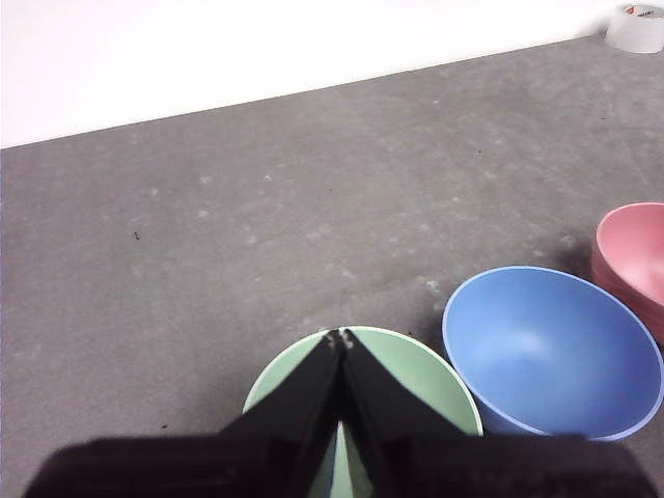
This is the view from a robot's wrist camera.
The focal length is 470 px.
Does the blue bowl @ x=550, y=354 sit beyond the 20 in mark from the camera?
no
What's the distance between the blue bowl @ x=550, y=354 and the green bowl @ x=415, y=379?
roughly 5 in
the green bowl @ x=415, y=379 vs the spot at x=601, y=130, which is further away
the spot at x=601, y=130
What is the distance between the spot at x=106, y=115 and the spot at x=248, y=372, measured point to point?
roughly 21 in
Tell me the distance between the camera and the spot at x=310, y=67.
roughly 32 in
